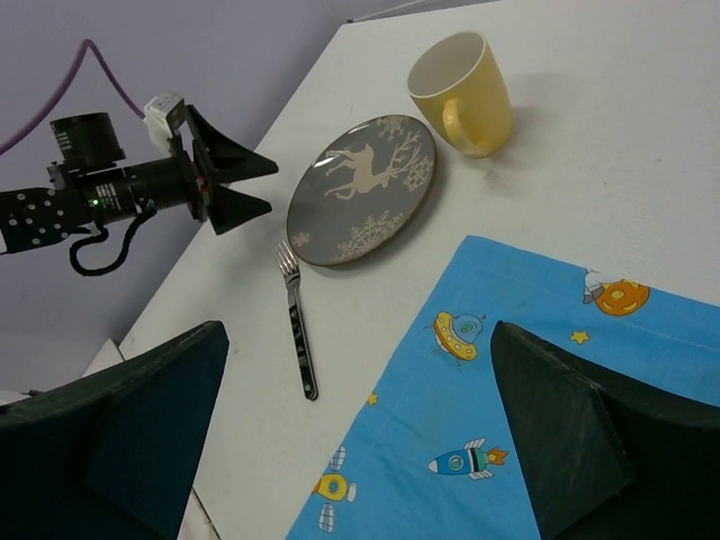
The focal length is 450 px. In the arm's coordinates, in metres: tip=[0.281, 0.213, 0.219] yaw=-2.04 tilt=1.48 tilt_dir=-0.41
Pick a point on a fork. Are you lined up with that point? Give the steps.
Fork: at (286, 259)
Where the gripper would land if lowered vertically: (542, 454)
Gap right in the picture ≈ -0.262 m
Gap up in the picture ≈ 0.271 m
Picture right, in the arm's axes = (cos(yaw), sin(yaw)) = (cos(-2.04), sin(-2.04)) = (-0.452, -0.892)
Picture up, in the arm's axes = (-sin(yaw), cos(yaw)) = (0.892, -0.452)
Move = gap right × picture right + gap up × picture up = -0.262 × (-0.452, -0.892) + 0.271 × (0.892, -0.452) = (0.360, 0.111) m
New position = tip + move = (0.281, 0.213) + (0.360, 0.111) = (0.641, 0.324) m
Distance to move = √(0.360² + 0.111²) = 0.377 m
Lined up (within 0.02 m)? 0.377 ≥ 0.02, so no
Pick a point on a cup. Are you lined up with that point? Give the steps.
Cup: at (456, 84)
Where the gripper would land if lowered vertically: (542, 454)
Gap right in the picture ≈ 0.022 m, after correcting for the viewing angle (in raw pixels, the point is left of the landing spot)
Gap up in the picture ≈ 0.280 m
Picture right, in the arm's axes = (cos(yaw), sin(yaw)) = (cos(-2.04), sin(-2.04)) = (-0.452, -0.892)
Picture up, in the arm's axes = (-sin(yaw), cos(yaw)) = (0.892, -0.452)
Move = gap right × picture right + gap up × picture up = 0.022 × (-0.452, -0.892) + 0.280 × (0.892, -0.452) = (0.240, -0.146) m
New position = tip + move = (0.281, 0.213) + (0.240, -0.146) = (0.521, 0.067) m
Distance to move = √(0.240² + (-0.146)²) = 0.281 m
Lined up (within 0.02 m)? 0.281 ≥ 0.02, so no
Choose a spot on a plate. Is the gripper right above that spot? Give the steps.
Plate: at (366, 185)
Where the gripper would land if lowered vertically: (542, 454)
Gap right in the picture ≈ -0.134 m
Gap up in the picture ≈ 0.328 m
Picture right, in the arm's axes = (cos(yaw), sin(yaw)) = (cos(-2.04), sin(-2.04)) = (-0.452, -0.892)
Picture up, in the arm's axes = (-sin(yaw), cos(yaw)) = (0.892, -0.452)
Move = gap right × picture right + gap up × picture up = -0.134 × (-0.452, -0.892) + 0.328 × (0.892, -0.452) = (0.353, -0.029) m
New position = tip + move = (0.281, 0.213) + (0.353, -0.029) = (0.634, 0.184) m
Distance to move = √(0.353² + (-0.029)²) = 0.354 m
Lined up (within 0.02 m)? 0.354 ≥ 0.02, so no
